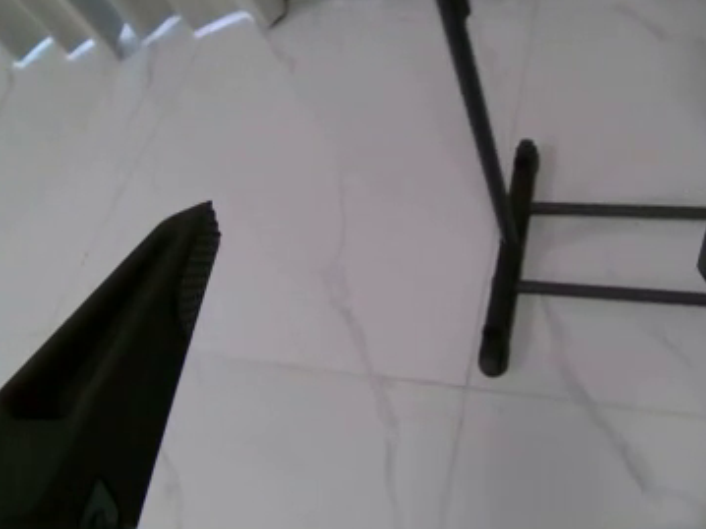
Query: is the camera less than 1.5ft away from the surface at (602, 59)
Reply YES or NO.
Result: NO
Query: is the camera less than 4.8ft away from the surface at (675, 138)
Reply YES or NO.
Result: YES
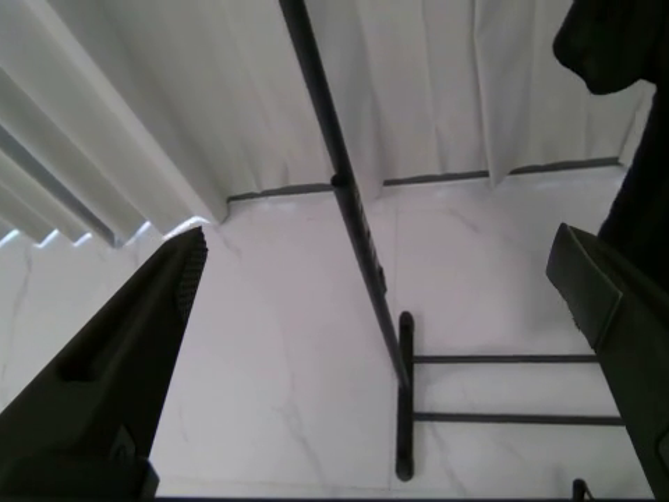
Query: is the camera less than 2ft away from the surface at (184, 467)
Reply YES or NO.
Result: NO
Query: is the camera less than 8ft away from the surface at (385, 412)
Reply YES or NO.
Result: YES
